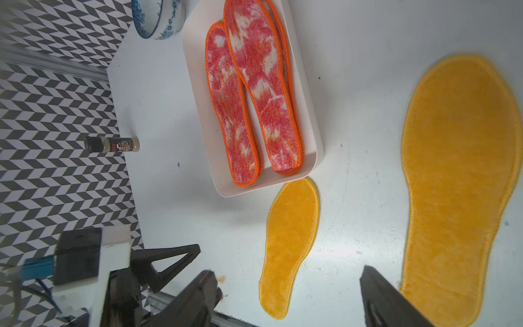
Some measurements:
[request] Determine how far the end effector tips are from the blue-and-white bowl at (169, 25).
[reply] 441mm
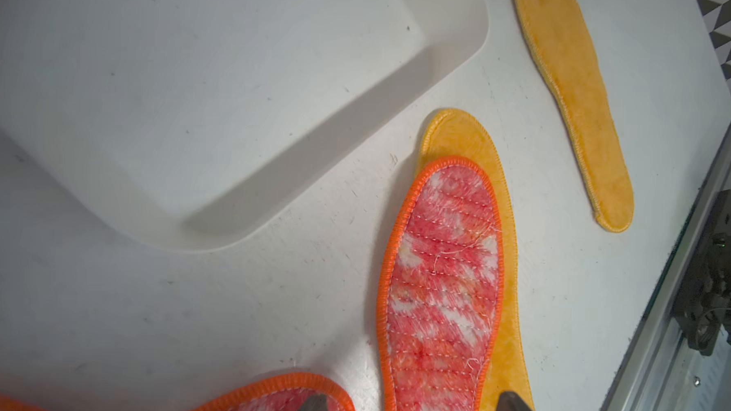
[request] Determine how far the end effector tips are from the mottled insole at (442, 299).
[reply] 71mm
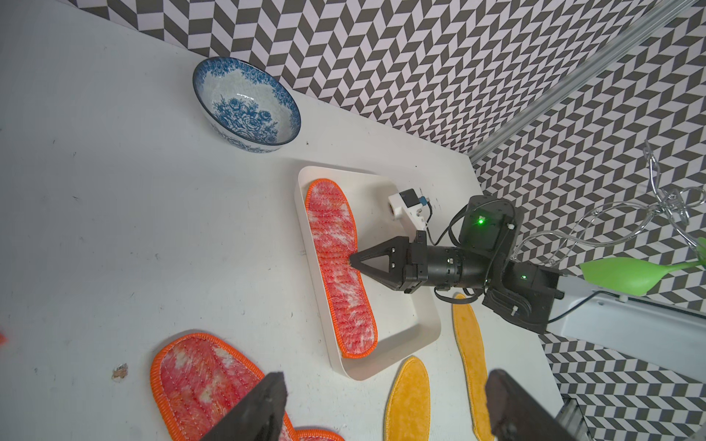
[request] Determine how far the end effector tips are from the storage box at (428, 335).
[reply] 333mm
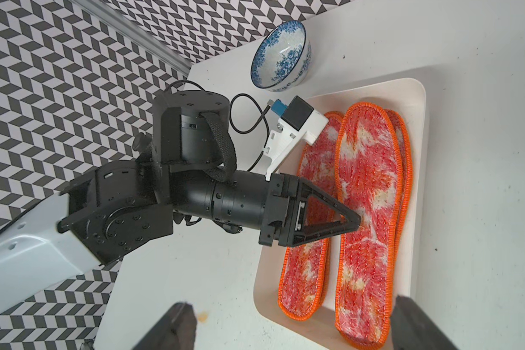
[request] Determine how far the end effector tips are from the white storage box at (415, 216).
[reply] 231mm
